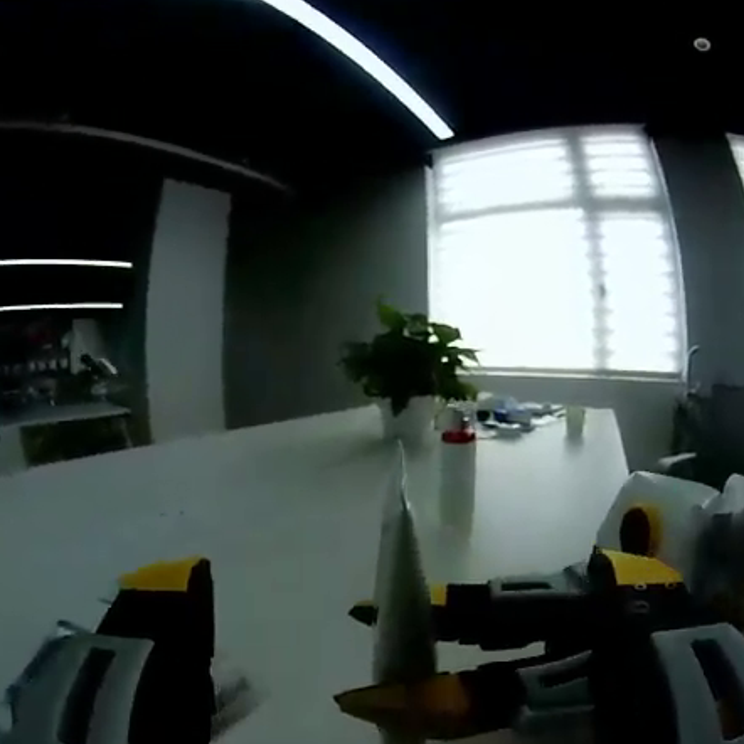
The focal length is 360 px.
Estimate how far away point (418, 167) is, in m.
2.35
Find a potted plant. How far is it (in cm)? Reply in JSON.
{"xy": [408, 369], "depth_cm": 88.5}
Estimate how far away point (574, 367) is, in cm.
203.7
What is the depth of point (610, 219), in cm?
177.8
